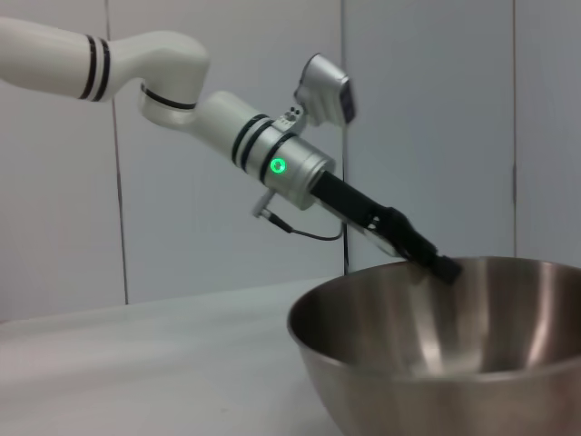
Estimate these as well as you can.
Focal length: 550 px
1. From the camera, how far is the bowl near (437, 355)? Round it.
Depth: 47 centimeters.
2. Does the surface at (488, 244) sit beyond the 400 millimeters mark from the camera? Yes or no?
yes
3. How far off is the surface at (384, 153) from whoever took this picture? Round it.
Its depth is about 94 centimeters.
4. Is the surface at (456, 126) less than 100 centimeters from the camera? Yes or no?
yes
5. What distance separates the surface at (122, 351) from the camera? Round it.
Around 66 centimeters.
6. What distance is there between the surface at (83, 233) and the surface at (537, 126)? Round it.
Around 65 centimeters, point to point.
